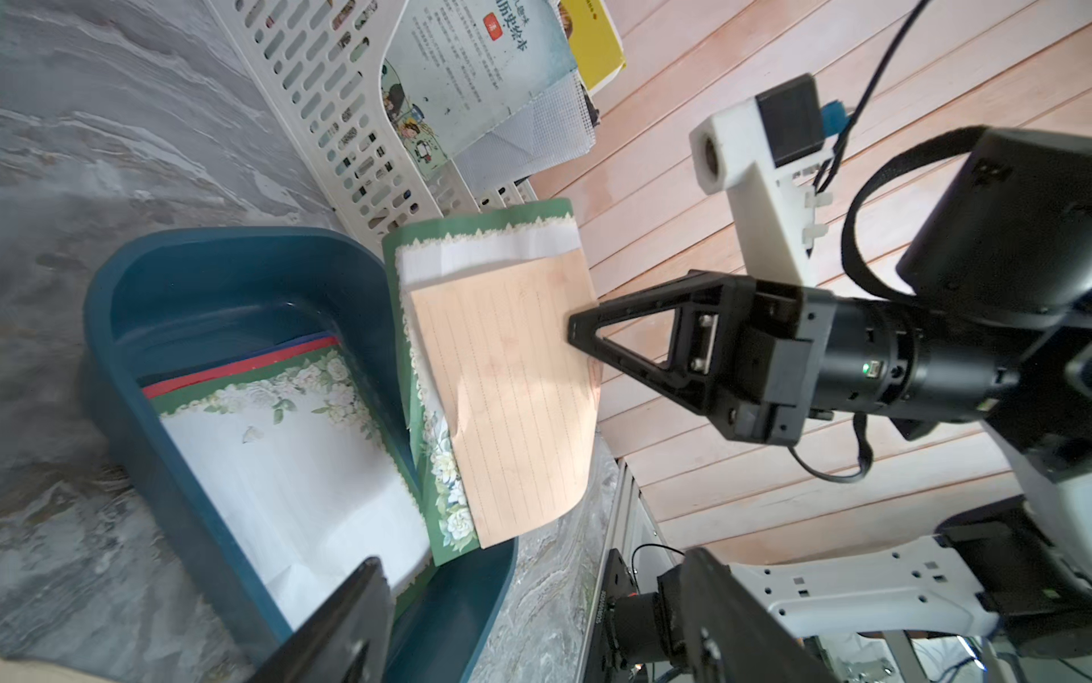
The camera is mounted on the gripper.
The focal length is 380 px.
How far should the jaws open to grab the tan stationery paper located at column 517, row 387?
8.1 centimeters
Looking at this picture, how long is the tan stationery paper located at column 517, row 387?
12.9 centimeters
